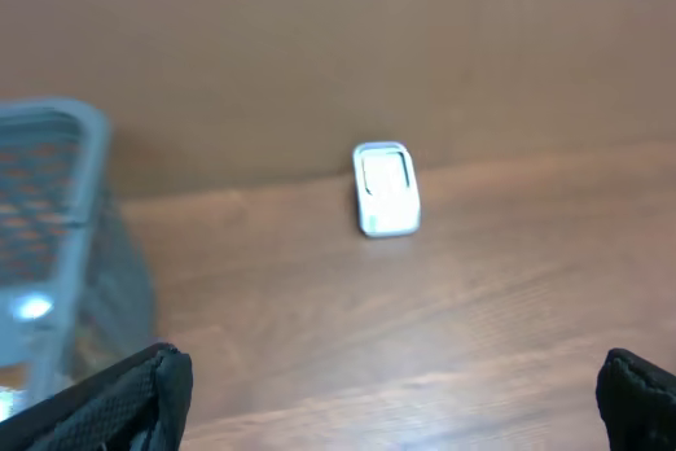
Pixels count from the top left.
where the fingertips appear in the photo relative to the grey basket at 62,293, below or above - Below.
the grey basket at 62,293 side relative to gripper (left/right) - Left.
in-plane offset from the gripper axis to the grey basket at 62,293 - Left 22 cm, then down 10 cm.
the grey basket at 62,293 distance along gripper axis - 16 cm.
